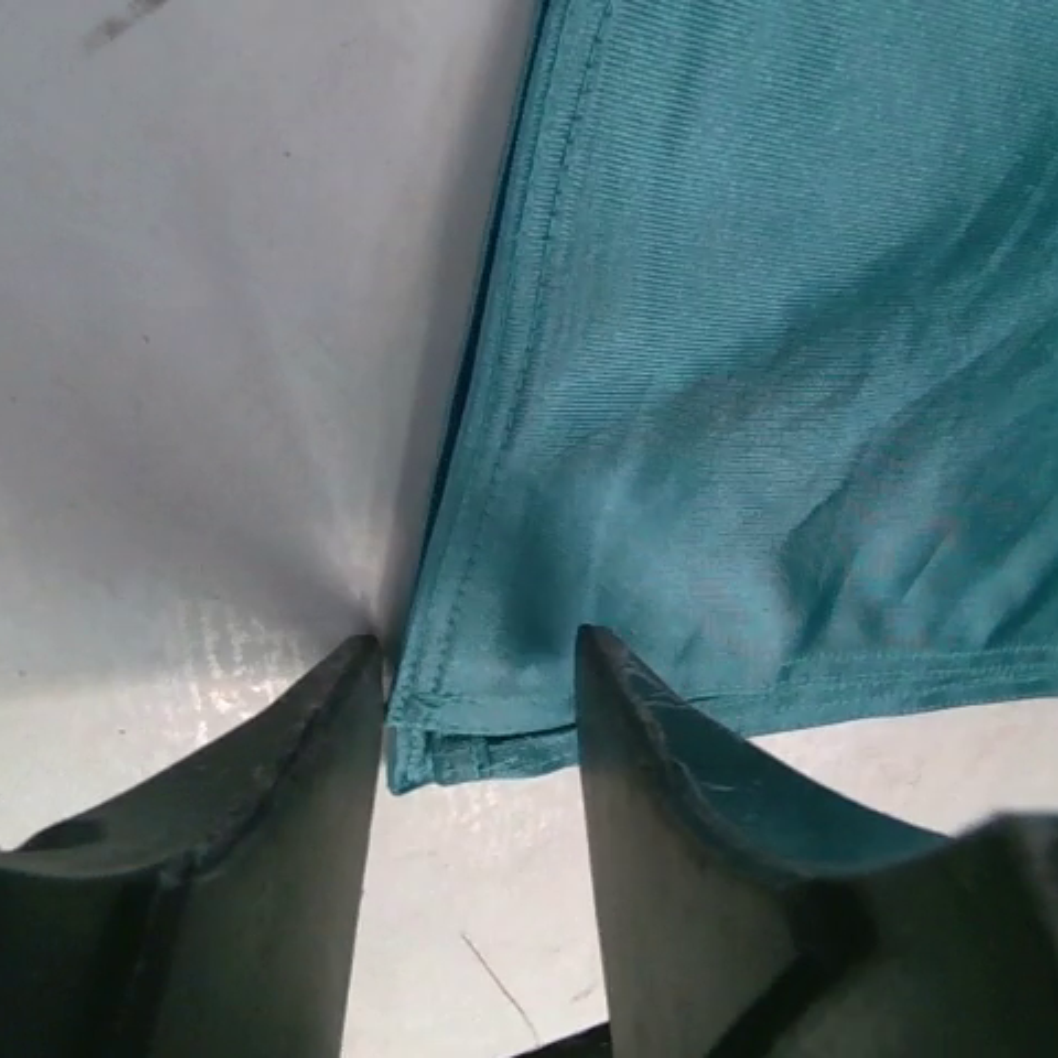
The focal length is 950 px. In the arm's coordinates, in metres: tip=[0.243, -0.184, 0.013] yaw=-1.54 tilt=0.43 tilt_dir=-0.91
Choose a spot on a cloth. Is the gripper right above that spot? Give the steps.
Cloth: pixel (929, 435)
Where the gripper would land: (461, 635)
Error right in the picture ≈ 0.088 m
Error up in the picture ≈ 0.017 m
Picture right, in the arm's axes = (cos(yaw), sin(yaw)) = (cos(-1.54), sin(-1.54)) = (0.031, -1.000)
Picture up, in the arm's axes = (-sin(yaw), cos(yaw)) = (1.000, 0.031)
Move = error right × picture right + error up × picture up = 0.088 × (0.031, -1.000) + 0.017 × (1.000, 0.031) = (0.020, -0.087) m
New position = tip + move = (0.243, -0.184) + (0.020, -0.087) = (0.263, -0.271) m
Length of the move = √(0.020² + (-0.087)²) = 0.089 m
Lined up (within 0.02 m)? 0.089 ≥ 0.02, so no
